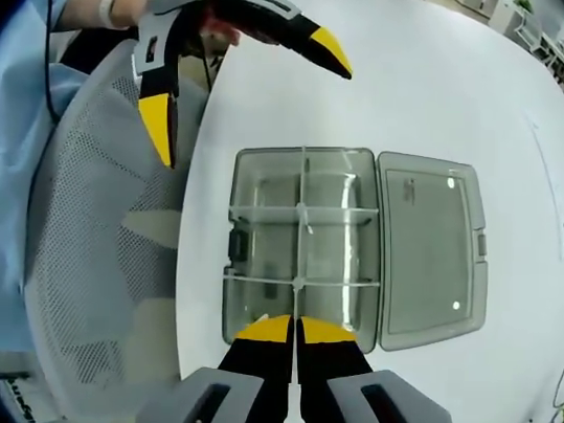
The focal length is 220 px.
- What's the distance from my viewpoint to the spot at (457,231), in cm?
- Roughly 15 cm
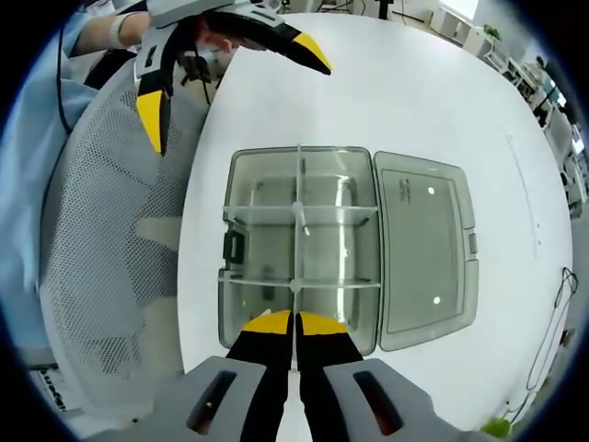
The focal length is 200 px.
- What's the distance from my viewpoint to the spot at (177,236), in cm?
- Roughly 23 cm
